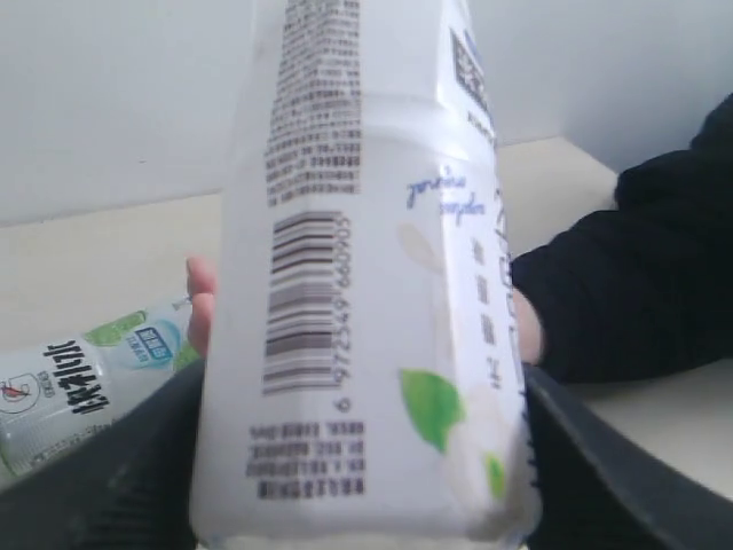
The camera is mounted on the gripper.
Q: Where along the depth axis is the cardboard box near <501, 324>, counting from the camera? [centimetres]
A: No cardboard box in view, so I can't say.
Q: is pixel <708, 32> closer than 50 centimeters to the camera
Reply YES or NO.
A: NO
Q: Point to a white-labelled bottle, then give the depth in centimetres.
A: <367, 288>, 9.0 centimeters
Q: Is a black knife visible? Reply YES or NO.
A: NO
